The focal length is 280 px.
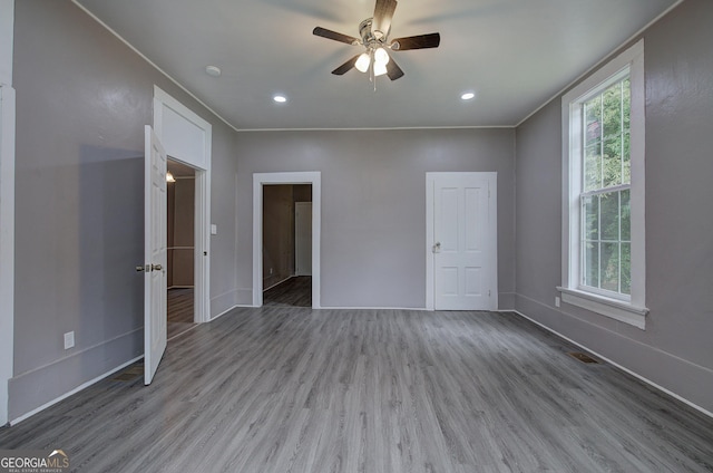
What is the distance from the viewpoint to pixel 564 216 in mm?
3211

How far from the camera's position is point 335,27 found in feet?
7.34

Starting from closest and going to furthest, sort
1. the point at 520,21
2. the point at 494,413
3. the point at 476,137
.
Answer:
the point at 494,413 < the point at 520,21 < the point at 476,137

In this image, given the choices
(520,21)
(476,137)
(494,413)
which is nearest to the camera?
(494,413)

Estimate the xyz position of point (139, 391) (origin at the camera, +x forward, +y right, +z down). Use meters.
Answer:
(2.09, -1.61, 1.15)

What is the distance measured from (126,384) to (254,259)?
243 cm

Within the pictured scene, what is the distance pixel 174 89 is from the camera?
3111mm

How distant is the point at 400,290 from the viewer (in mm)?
4332

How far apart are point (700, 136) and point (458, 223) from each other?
8.32 ft

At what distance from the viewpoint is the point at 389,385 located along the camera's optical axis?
2.17 m

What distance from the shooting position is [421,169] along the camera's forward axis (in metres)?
4.33

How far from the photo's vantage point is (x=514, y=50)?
8.25 ft

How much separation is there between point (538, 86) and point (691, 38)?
1248 millimetres

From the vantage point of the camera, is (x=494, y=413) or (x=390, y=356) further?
(x=390, y=356)

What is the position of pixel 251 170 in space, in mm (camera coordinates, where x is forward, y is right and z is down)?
(4492, -1683, -1059)

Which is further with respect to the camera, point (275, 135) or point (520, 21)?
point (275, 135)

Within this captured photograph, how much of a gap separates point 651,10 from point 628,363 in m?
2.76

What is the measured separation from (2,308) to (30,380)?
52 cm

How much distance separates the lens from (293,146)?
174 inches

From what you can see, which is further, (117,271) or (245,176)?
(245,176)

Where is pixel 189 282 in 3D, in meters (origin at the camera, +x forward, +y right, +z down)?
(6.22, -3.69, 1.02)

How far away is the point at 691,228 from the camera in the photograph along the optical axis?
1957 millimetres

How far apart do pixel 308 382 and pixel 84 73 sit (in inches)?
115
